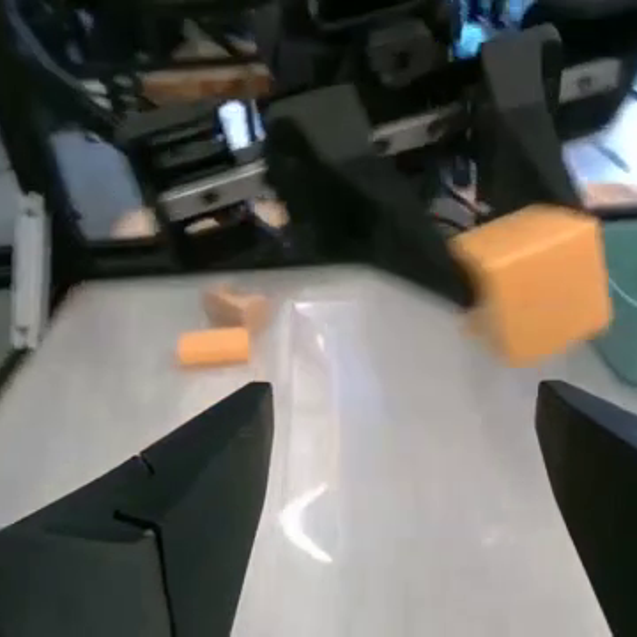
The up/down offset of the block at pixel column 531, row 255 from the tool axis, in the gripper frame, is 2 cm up.
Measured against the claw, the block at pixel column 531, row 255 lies right.
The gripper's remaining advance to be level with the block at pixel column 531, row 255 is 3 cm.
